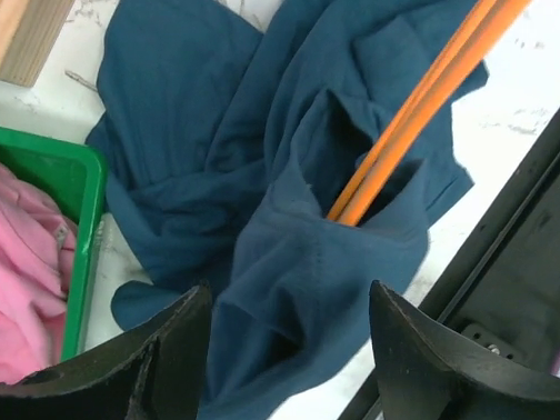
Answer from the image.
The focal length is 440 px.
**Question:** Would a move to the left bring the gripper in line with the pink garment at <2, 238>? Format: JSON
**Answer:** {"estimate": true}

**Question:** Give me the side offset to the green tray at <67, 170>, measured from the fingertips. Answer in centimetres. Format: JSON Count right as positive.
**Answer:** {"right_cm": -18.9}

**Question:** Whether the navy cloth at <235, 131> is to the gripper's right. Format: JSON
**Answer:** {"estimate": false}

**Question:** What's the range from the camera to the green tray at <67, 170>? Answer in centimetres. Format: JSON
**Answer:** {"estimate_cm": 36.4}

